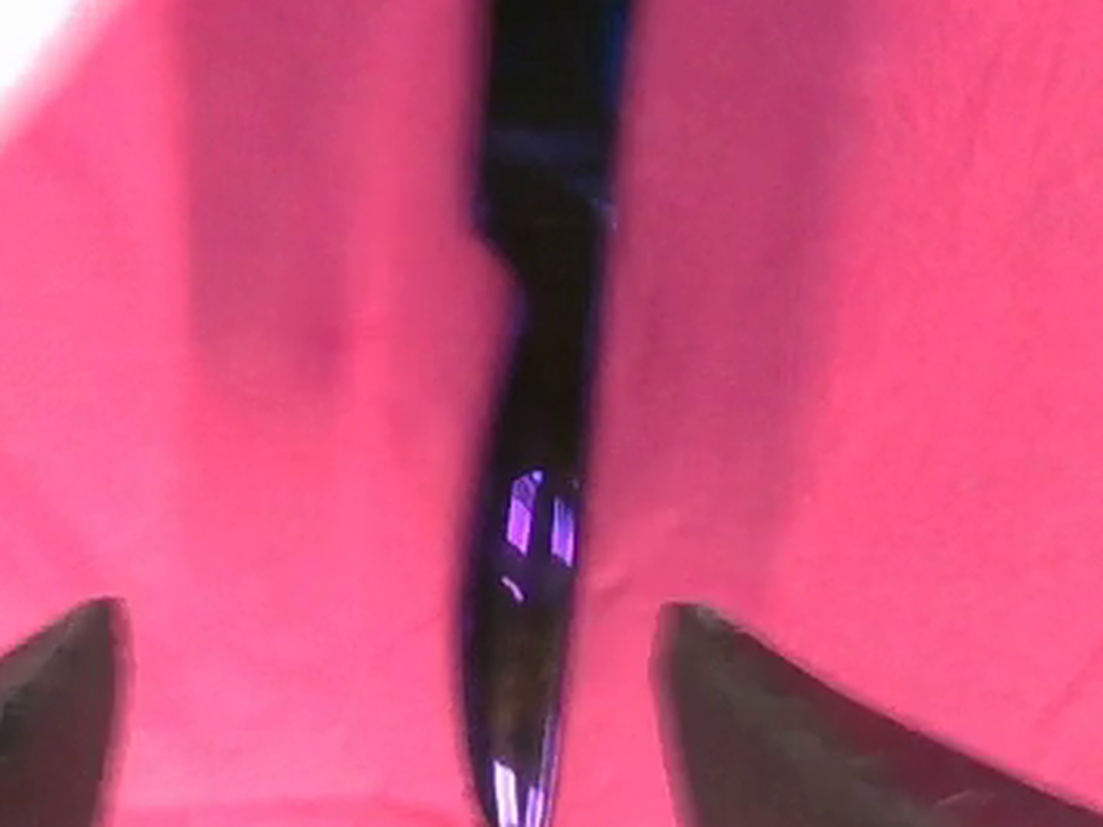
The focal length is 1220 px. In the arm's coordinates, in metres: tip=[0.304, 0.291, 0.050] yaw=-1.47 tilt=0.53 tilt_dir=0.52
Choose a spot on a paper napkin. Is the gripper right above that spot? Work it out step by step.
Paper napkin: pixel (946, 360)
Spot straight below the gripper: (440, 528)
Offset right in the picture ≈ 0.064 m
Offset up in the picture ≈ 0.029 m
Picture right, in the arm's axes = (cos(yaw), sin(yaw)) = (cos(-1.47), sin(-1.47)) = (0.101, -0.995)
Picture up, in the arm's axes = (-sin(yaw), cos(yaw)) = (0.995, 0.101)
Move = offset right * picture right + offset up * picture up = 0.064 * (0.101, -0.995) + 0.029 * (0.995, 0.101) = (0.035, -0.061) m
Goal = tip + move = (0.304, 0.291) + (0.035, -0.061) = (0.339, 0.230) m
Length of the move = sqrt(0.035^2 + (-0.061)^2) = 0.070 m
Lined up (within 0.02 m)? 0.070 >= 0.02, so no
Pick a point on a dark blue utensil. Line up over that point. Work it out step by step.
Dark blue utensil: pixel (559, 205)
Spot straight below the gripper: (440, 528)
Offset right in the picture ≈ 0.015 m
Offset up in the picture ≈ 0.047 m
Picture right, in the arm's axes = (cos(yaw), sin(yaw)) = (cos(-1.47), sin(-1.47)) = (0.101, -0.995)
Picture up, in the arm's axes = (-sin(yaw), cos(yaw)) = (0.995, 0.101)
Move = offset right * picture right + offset up * picture up = 0.015 * (0.101, -0.995) + 0.047 * (0.995, 0.101) = (0.048, -0.010) m
Goal = tip + move = (0.304, 0.291) + (0.048, -0.010) = (0.352, 0.281) m
Length of the move = sqrt(0.048^2 + (-0.010)^2) = 0.049 m
Lined up to begin with (within 0.02 m)? 0.049 >= 0.02, so no
